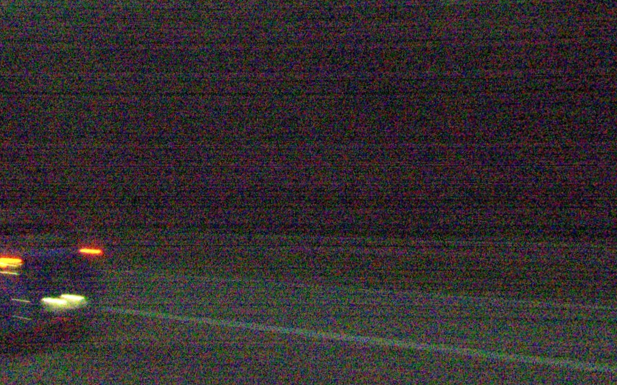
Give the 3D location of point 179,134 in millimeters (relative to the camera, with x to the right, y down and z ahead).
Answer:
(-5083, -2189, 22909)

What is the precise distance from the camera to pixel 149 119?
855 inches

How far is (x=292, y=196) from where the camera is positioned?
20.4 metres

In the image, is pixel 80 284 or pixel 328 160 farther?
pixel 328 160

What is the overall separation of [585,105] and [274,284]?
2615cm

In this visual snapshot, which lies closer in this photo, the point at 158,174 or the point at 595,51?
the point at 158,174

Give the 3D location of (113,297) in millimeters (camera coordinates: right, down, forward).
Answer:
(-1795, 937, 5272)

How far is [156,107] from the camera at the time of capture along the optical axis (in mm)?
22332

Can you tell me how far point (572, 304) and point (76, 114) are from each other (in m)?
19.2

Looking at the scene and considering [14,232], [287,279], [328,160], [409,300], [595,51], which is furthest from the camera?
[595,51]

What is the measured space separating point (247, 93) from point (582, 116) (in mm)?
16816

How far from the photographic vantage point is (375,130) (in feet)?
84.0

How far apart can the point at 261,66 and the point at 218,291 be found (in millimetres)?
13340

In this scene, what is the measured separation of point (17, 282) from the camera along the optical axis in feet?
16.7

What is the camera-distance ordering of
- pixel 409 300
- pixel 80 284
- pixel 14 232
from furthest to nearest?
pixel 409 300 > pixel 14 232 > pixel 80 284

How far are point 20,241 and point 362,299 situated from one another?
566 cm

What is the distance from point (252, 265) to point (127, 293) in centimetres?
664

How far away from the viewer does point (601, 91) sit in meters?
32.1

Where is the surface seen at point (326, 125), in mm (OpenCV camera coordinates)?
(537, -2160, 20166)

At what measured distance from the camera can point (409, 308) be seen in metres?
8.69

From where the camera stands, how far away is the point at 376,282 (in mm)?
10941

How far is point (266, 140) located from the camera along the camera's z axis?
20.0m

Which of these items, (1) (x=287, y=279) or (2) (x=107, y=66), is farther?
(2) (x=107, y=66)
